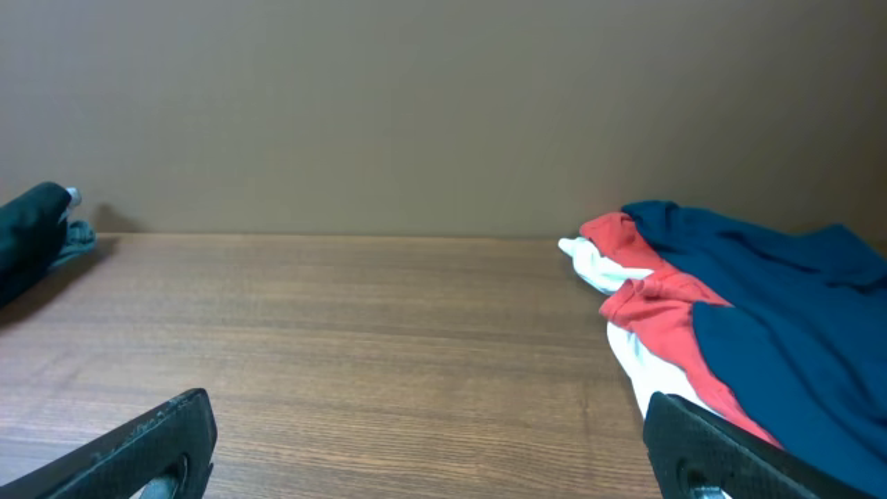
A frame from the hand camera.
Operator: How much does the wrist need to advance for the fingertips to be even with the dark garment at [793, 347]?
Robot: It's 19.9cm.
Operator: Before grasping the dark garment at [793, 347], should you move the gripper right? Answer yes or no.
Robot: Yes.
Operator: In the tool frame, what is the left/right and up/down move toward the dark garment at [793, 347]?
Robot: Go 26.0cm to the right and 13.2cm down.
